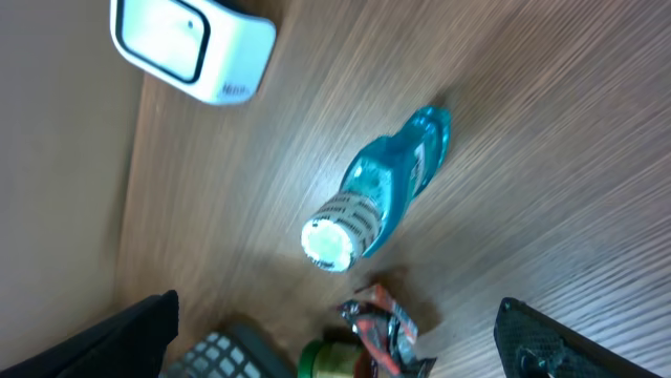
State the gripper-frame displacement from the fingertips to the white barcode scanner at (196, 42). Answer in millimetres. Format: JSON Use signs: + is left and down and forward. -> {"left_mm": 120, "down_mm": -64, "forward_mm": 248}
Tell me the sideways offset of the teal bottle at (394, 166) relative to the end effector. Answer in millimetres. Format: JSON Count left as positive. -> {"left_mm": -33}
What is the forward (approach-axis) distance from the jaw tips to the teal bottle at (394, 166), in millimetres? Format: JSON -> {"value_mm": 99}
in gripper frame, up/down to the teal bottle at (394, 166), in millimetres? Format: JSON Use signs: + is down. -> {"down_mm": -6}
